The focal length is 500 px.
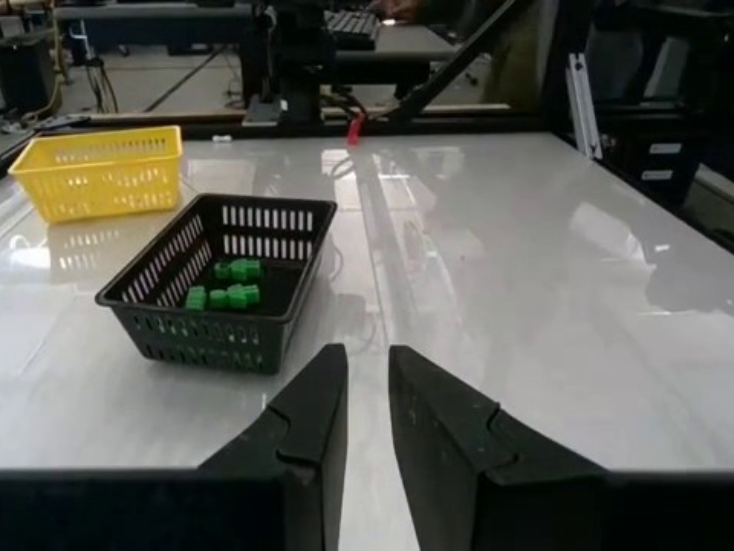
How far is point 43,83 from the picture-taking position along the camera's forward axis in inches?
140.36

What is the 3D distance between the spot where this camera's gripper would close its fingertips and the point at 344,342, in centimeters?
21.6

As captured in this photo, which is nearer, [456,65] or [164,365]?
[164,365]

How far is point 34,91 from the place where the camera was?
355.2 centimetres

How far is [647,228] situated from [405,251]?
0.752 feet

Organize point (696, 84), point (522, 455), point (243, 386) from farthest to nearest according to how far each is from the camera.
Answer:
1. point (696, 84)
2. point (243, 386)
3. point (522, 455)

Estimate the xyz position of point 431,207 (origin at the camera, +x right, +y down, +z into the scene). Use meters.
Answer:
(0.063, -0.068, 0.502)

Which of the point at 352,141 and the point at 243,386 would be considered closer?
the point at 243,386

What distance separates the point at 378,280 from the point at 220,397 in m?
0.157

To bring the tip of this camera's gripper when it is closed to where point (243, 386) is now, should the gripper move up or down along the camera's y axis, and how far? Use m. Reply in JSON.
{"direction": "down", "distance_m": 0.045}

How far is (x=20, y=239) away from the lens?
0.429 meters

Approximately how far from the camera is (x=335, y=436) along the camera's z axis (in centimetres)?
6.8

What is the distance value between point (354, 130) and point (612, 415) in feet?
1.679

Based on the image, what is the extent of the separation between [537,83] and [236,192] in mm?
488

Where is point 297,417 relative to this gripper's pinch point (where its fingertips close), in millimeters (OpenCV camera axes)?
(-10, 0, -40)

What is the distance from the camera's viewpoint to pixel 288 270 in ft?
1.276

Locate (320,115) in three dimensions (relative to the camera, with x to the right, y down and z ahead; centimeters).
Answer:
(-6.8, -22.8, 70.4)

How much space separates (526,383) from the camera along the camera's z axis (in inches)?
11.71

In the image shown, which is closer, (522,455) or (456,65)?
(522,455)

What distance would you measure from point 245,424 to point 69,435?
94 millimetres

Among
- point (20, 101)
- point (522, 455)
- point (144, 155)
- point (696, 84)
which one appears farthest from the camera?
point (20, 101)

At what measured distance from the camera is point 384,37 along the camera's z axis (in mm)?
1094

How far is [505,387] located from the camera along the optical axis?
294 mm

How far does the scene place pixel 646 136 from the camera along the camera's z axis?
2.505 ft

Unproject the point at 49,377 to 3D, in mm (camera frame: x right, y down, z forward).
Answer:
(-194, 62, 285)

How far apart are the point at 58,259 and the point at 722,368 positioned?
49.1 centimetres

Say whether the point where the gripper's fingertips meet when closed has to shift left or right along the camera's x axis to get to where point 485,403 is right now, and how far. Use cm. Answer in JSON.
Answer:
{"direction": "right", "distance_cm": 1.8}
